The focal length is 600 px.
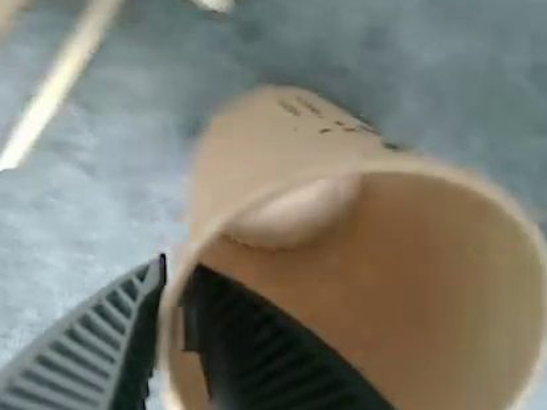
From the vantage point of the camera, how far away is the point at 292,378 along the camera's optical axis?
9.6 centimetres

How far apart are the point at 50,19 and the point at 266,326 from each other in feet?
0.42

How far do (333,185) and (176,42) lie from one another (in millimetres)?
65

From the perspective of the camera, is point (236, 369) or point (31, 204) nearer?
point (236, 369)

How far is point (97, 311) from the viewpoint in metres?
0.11

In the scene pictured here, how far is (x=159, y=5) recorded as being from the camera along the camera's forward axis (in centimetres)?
17.6

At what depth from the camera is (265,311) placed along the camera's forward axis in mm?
113

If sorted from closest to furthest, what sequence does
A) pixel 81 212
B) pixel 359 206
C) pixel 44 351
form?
pixel 44 351 < pixel 359 206 < pixel 81 212

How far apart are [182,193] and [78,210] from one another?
0.129ft

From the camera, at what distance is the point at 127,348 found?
0.323ft

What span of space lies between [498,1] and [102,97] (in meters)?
0.12

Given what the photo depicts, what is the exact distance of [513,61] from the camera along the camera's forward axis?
17.0 cm

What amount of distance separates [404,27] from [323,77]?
0.086ft

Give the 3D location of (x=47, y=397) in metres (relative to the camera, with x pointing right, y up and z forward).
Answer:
(-0.033, -0.028, 0.087)

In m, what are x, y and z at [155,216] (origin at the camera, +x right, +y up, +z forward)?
(-0.041, -0.004, 0.203)

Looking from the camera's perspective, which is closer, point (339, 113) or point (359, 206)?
point (339, 113)

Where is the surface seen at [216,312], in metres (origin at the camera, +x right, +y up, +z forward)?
(-0.011, -0.021, 0.118)

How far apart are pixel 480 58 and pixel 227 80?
73 millimetres

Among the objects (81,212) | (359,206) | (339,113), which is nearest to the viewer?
(339,113)

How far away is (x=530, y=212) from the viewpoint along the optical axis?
0.609 ft

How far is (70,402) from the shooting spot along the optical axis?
0.09m

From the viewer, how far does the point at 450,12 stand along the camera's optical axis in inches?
6.59

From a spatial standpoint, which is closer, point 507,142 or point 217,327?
point 217,327
